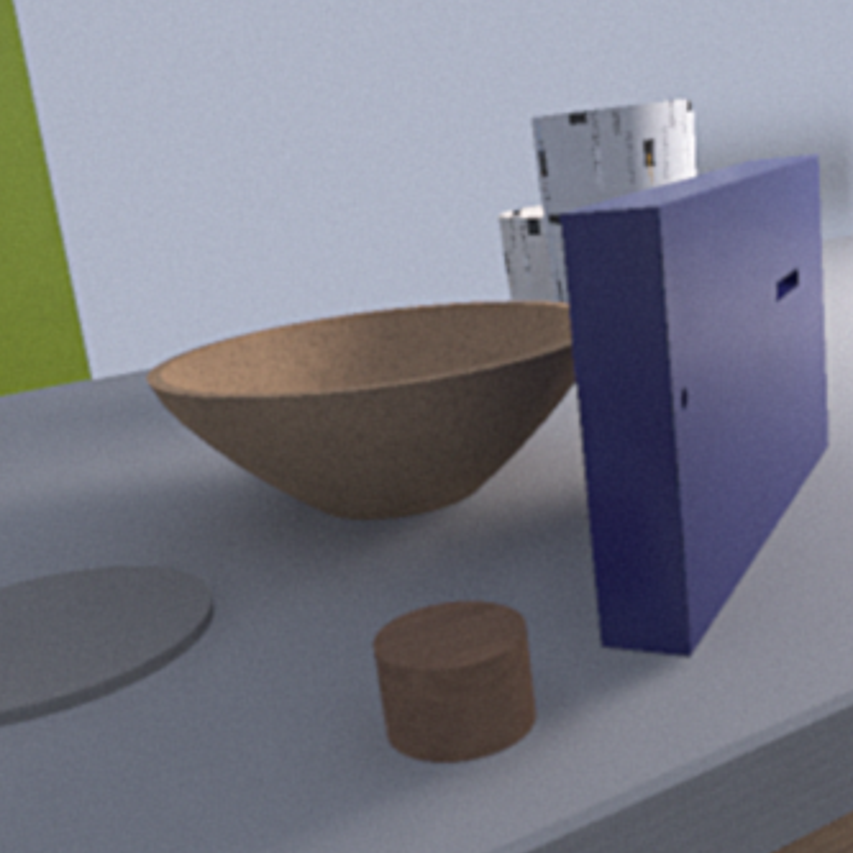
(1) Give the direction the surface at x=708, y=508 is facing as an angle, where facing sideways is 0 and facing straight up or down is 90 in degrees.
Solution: 0
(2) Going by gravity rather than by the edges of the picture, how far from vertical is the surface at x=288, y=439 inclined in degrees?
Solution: 36
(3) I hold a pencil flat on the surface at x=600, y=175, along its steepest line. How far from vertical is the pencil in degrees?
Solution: 2
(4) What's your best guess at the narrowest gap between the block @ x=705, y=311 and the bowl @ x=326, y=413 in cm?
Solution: 4.0
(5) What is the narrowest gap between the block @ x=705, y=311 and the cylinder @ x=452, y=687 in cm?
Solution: 2.8
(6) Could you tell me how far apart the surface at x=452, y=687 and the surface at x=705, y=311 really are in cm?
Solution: 11.0
